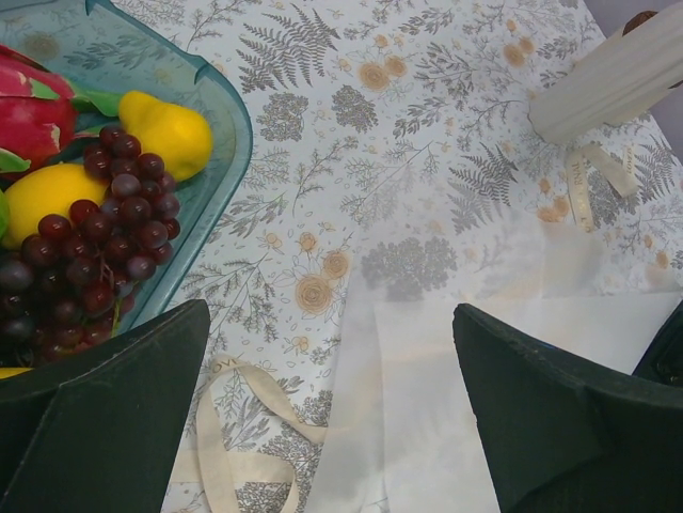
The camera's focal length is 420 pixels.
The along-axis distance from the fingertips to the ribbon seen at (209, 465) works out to 1.2 centimetres.
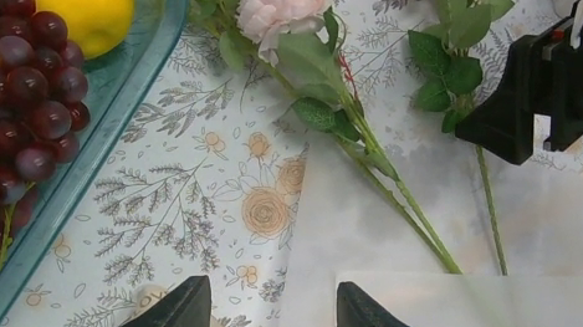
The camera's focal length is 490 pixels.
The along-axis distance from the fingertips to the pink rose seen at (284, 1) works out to 25.5 centimetres.
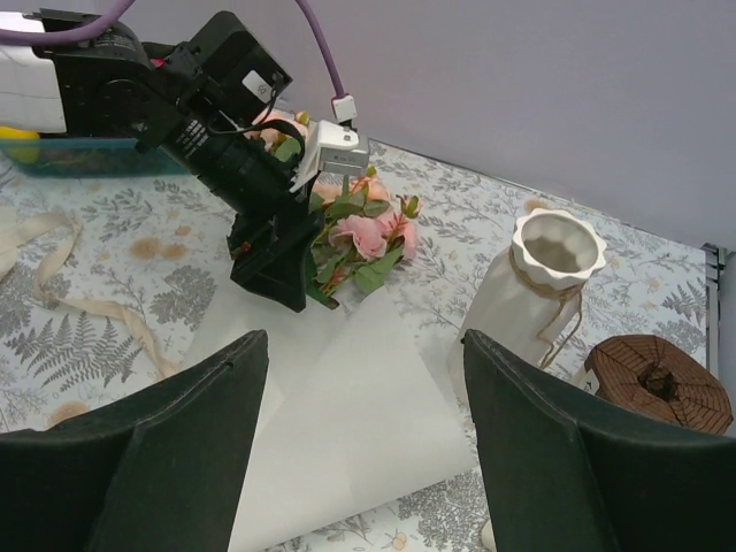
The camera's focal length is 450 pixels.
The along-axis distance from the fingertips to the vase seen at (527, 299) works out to 13.1 centimetres.
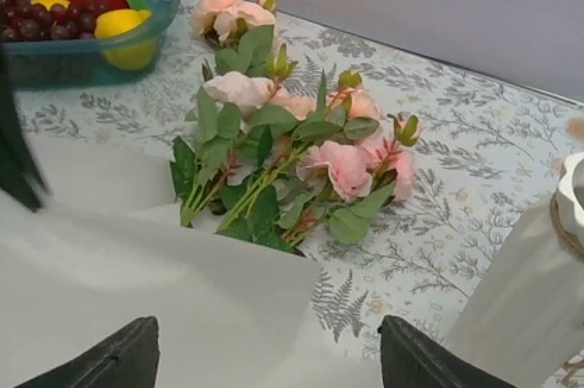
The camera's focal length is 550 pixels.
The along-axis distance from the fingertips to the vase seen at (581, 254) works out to 10.3 centimetres.
